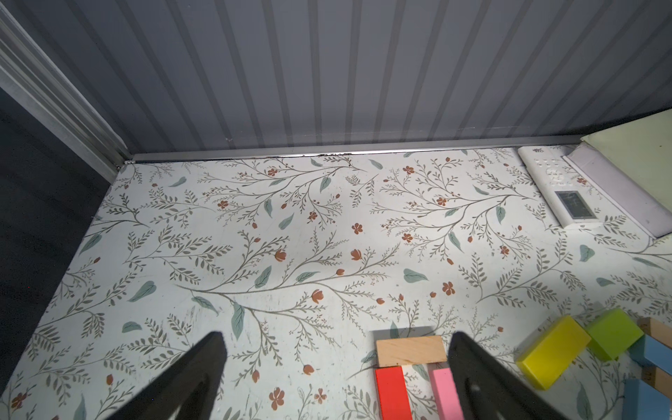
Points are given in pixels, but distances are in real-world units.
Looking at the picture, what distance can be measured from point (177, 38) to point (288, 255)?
0.31 meters

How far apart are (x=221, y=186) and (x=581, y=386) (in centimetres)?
52.2

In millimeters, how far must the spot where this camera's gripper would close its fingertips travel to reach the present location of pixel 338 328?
205

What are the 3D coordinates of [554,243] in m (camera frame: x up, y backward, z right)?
(-0.048, -0.347, 0.323)

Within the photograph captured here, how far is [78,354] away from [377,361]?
335 millimetres

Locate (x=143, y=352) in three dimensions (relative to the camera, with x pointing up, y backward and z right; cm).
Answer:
(-15.3, -26.6, -21.7)

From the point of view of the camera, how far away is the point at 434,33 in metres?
0.33

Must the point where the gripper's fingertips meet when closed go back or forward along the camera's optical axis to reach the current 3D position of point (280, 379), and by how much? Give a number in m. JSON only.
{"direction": "forward", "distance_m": 0.160}

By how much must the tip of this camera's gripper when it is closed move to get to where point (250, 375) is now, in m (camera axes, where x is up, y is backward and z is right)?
(-0.120, -0.162, -0.093)

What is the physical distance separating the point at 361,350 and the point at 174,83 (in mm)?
440

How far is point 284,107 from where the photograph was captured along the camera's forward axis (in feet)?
1.33

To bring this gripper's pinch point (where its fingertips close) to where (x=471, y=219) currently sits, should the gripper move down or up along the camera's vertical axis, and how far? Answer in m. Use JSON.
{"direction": "up", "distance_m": 0.035}

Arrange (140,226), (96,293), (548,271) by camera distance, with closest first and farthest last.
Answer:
(96,293) < (548,271) < (140,226)

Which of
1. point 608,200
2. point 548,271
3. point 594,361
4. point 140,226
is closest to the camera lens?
point 594,361

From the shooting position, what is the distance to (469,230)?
0.36m

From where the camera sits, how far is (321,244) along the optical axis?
340mm

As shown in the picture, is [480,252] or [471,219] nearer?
[480,252]

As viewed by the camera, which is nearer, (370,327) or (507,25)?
(370,327)

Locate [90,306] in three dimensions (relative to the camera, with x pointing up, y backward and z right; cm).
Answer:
(-11.2, -29.0, -30.3)

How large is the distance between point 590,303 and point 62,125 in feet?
2.56

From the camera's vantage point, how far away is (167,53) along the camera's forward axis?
32.6 cm

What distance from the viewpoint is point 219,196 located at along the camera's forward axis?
379 millimetres

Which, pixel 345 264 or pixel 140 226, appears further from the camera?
pixel 140 226

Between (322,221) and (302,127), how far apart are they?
184mm

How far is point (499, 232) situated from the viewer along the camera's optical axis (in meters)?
0.35

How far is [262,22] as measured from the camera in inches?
12.08

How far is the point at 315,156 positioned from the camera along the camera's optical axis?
43.0 centimetres
